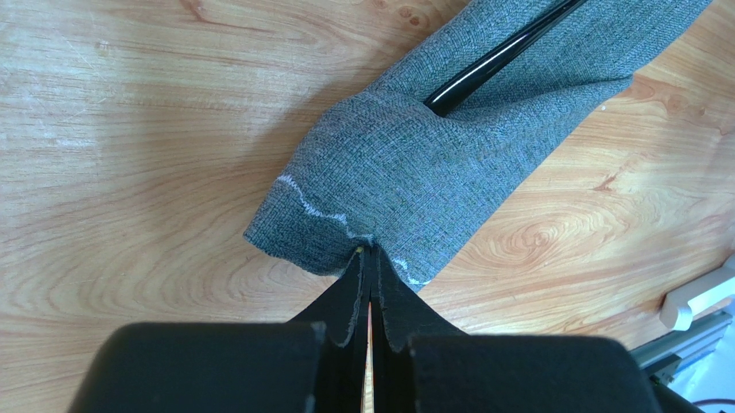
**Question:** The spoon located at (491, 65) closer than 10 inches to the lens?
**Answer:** Yes

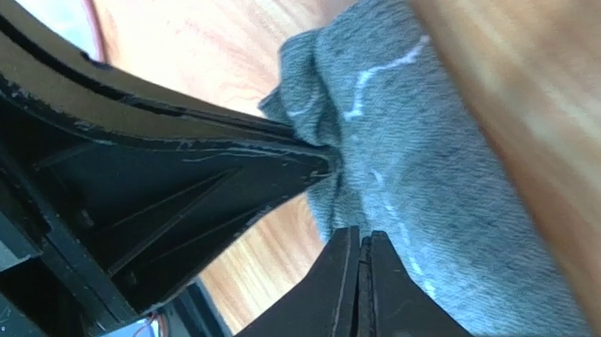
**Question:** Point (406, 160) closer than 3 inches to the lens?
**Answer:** No

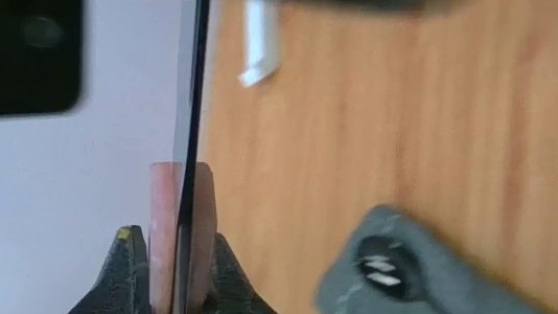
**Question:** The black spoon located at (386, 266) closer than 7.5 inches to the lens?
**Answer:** No

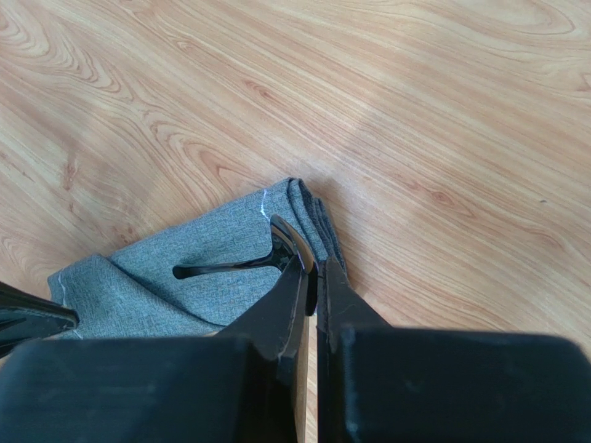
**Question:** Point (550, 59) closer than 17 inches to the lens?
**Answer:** Yes

